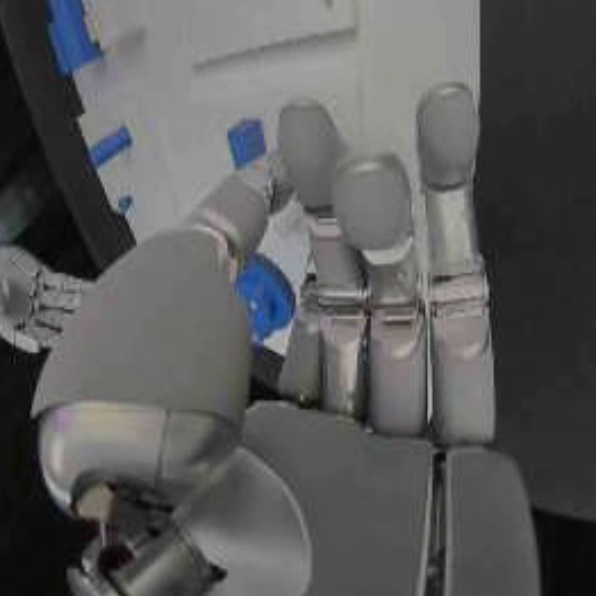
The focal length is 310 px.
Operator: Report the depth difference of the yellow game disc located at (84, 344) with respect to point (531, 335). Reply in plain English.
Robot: I can't spot any yellow game disc.
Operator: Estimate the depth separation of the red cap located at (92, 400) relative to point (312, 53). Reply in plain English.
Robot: This image doesn't seem to have a red cap in it.
